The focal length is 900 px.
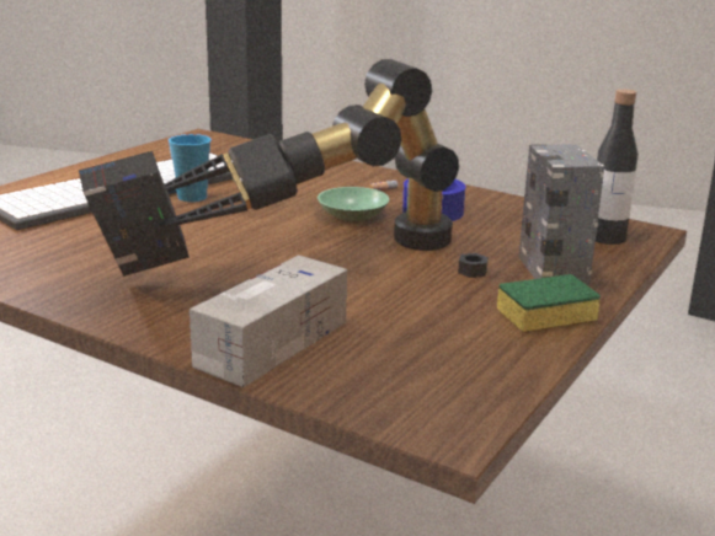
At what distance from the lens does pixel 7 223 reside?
54.10 inches

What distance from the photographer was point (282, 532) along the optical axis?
1.724m

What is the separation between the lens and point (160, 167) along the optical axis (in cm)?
161.1

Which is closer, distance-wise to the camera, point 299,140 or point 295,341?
point 295,341

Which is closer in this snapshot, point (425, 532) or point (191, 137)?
point (191, 137)

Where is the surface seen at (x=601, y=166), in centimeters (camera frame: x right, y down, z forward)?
(31.6, -13.2, 115.5)

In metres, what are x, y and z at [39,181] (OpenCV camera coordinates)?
(-0.544, -0.149, 1.578)

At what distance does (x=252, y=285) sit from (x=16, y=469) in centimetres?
111.7

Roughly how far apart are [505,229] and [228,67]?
1.307m

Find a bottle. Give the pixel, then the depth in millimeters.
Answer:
(618, 171), 1318 millimeters

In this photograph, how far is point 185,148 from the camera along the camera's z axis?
4.765ft

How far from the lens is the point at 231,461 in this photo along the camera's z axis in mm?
1930

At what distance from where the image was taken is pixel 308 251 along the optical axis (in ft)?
4.309

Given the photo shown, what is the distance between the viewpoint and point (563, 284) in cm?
113.7

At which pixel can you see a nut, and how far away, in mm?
(473, 264), 1230 mm

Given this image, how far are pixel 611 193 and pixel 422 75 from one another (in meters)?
0.348

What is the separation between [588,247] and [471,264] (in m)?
0.159

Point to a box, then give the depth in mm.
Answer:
(560,212), 1173 mm

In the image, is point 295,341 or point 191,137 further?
point 191,137

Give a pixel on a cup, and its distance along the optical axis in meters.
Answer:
(187, 159), 1.462 meters

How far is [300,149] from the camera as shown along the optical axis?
1.147 meters
